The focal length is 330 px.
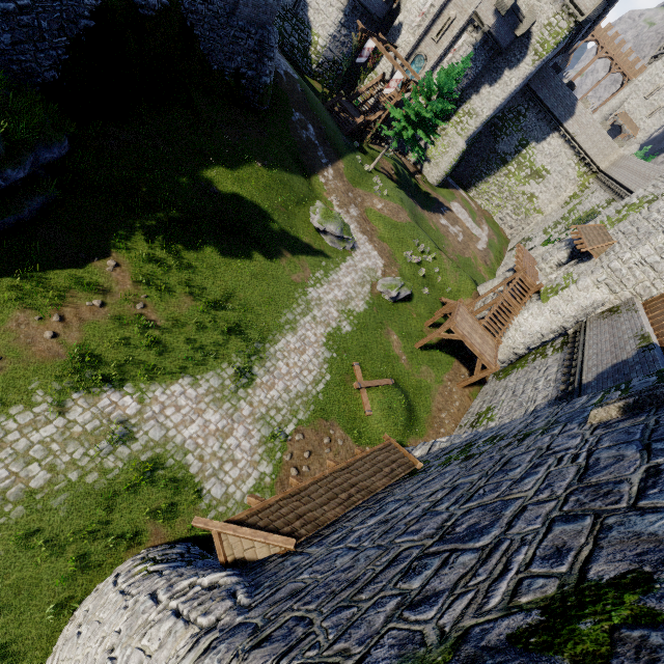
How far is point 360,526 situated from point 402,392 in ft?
44.2

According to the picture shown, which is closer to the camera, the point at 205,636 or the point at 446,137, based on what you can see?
the point at 205,636

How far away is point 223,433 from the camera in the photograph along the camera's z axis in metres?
12.1

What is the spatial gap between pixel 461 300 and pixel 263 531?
19557 mm

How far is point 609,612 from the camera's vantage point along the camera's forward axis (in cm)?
171

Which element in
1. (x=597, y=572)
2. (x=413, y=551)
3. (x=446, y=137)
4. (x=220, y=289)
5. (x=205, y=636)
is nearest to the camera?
(x=597, y=572)

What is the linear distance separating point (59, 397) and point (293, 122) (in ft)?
80.0

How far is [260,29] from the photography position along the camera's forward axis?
771 inches

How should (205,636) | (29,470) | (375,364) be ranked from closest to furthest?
1. (205,636)
2. (29,470)
3. (375,364)

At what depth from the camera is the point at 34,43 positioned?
11.9 metres

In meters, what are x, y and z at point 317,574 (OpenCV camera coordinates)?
(-0.18, 3.10, 4.25)

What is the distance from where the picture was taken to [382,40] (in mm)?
33312

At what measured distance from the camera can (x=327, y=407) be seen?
15539 millimetres

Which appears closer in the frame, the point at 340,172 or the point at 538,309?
the point at 538,309

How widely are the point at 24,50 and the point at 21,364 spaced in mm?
11253

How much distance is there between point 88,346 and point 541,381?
20.9 metres

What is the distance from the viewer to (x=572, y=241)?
26.3 metres

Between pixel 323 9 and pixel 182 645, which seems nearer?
pixel 182 645

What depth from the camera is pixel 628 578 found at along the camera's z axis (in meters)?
1.88

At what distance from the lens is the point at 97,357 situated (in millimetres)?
10953

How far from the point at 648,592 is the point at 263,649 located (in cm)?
295

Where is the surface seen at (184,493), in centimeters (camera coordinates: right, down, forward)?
(-465, 508, 1045)

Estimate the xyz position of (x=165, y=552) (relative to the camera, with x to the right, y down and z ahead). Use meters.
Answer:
(-4.24, 5.62, 8.46)
